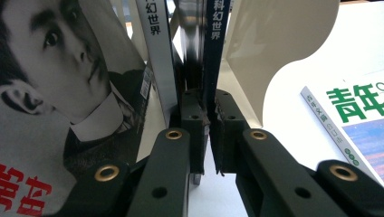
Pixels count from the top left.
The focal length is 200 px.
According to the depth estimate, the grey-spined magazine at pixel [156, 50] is 3 in from the camera.
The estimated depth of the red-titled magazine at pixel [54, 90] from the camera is 5 in.
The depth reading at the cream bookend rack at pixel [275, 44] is 8 in.
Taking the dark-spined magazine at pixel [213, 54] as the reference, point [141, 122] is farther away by 6 in.
